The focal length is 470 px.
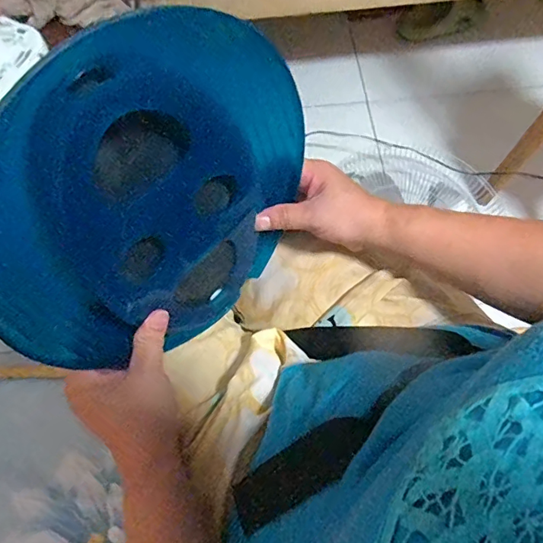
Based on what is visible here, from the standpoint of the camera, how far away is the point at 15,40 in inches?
19.24

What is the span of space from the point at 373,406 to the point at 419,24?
1264 mm

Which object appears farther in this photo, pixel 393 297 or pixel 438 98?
pixel 438 98

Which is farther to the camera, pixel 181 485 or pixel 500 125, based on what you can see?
pixel 500 125

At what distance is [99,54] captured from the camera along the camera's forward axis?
247 millimetres

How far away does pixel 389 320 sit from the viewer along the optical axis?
16.50 inches

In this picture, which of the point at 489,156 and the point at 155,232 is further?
the point at 489,156

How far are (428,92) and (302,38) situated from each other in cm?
36.1

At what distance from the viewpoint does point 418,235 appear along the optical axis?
0.373 meters

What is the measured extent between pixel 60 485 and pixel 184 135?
432mm

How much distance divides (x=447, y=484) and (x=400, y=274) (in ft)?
0.881

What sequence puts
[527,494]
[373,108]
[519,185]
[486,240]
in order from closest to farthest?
[527,494]
[486,240]
[519,185]
[373,108]

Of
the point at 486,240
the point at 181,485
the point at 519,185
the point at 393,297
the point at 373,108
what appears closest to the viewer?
the point at 181,485

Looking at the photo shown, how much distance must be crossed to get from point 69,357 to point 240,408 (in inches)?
5.49

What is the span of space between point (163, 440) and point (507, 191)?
1.004m

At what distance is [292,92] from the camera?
33.5cm

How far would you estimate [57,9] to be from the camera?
663 millimetres

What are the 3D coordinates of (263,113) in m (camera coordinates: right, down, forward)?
(-0.006, -0.114, 0.336)

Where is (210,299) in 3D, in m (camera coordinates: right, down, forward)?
(-0.055, 0.025, 0.426)

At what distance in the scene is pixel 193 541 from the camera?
303 millimetres

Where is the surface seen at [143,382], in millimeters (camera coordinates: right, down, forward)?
(-94, 81, 346)

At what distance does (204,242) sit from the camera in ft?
1.238

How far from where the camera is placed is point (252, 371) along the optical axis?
0.392 m
